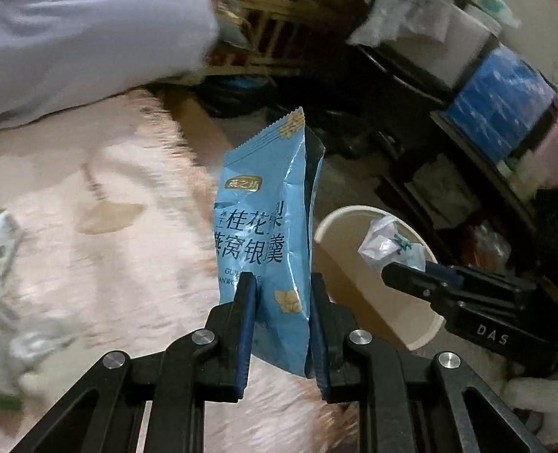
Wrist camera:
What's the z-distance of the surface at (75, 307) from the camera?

193 millimeters

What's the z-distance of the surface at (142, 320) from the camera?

200 millimeters

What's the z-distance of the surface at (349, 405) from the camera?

216 millimeters

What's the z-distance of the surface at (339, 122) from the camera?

1342 millimeters

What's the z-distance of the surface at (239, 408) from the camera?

186 millimeters

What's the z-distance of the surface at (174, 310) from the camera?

214 millimeters

